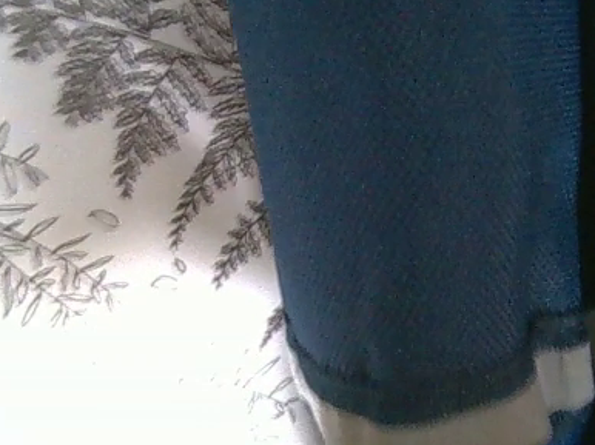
Which is the more distant of point (472, 54) and point (279, 385)?

point (279, 385)

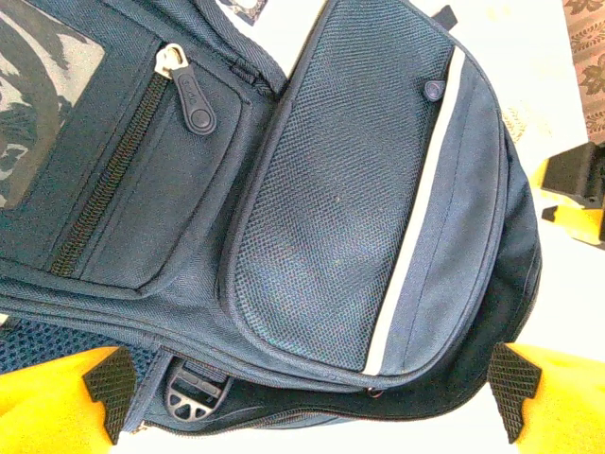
Which is the more distant of point (509, 322) and point (278, 379)?

point (509, 322)

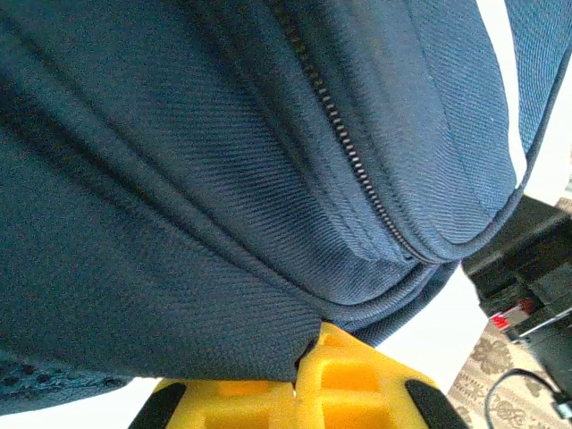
Which is the more distant of point (333, 327) and point (532, 344)?

point (532, 344)

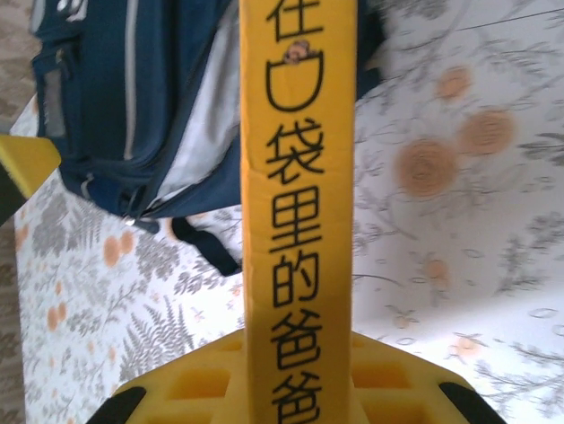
Which is the more distant of point (550, 206) and point (30, 331)?

point (30, 331)

